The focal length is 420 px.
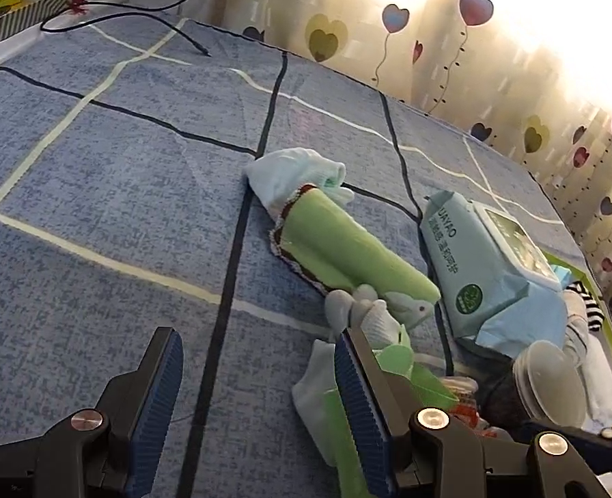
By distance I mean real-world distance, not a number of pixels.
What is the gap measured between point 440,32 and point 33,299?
2.386 feet

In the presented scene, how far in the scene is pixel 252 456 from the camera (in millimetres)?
186

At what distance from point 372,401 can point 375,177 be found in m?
0.35

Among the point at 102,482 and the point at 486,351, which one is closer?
the point at 102,482

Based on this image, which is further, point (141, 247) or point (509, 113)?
point (509, 113)

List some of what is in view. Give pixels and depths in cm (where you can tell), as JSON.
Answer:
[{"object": "loose green cloth", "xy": [352, 464]}, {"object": "blue checked bedspread", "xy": [19, 293], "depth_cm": 18.4}, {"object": "rolled green towel", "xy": [352, 252], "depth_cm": 25.5}, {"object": "black cable", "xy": [175, 26]}]

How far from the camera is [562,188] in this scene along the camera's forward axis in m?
0.85

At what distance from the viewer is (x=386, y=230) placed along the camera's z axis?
360 mm

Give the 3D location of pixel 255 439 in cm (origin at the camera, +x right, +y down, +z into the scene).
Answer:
(-2.3, 9.5, 19.3)

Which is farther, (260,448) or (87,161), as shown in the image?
(87,161)

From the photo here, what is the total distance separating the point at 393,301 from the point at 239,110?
0.26 metres

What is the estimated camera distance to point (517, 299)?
275mm

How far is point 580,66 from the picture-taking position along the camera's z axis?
639 mm

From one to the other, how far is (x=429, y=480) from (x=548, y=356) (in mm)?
232

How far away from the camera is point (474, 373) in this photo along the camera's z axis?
11.32 inches

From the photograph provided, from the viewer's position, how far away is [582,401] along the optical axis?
0.23m

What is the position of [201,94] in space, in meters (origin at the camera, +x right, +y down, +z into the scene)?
(-0.104, -0.158, 0.398)

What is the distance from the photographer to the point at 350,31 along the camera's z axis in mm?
581
